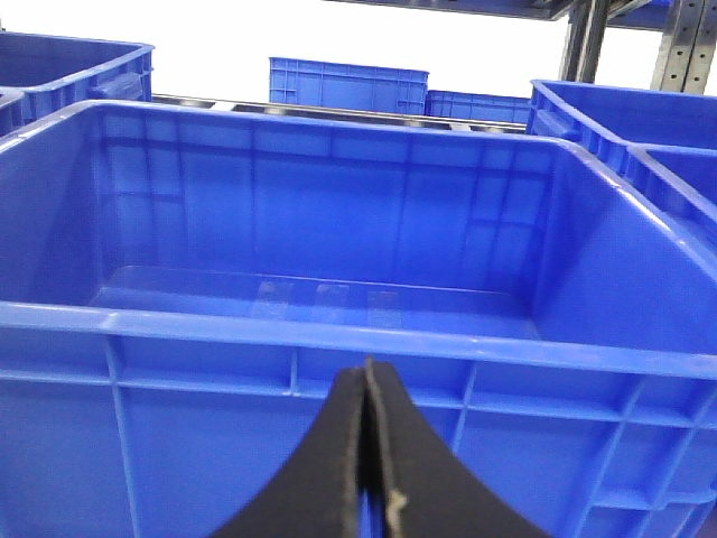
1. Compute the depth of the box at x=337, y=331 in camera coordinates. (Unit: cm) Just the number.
20.7
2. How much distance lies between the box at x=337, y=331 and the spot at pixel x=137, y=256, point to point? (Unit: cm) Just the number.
38.9
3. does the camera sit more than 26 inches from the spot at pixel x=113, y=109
no
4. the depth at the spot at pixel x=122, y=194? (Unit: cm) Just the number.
50.8
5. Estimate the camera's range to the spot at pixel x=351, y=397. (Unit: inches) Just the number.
3.8
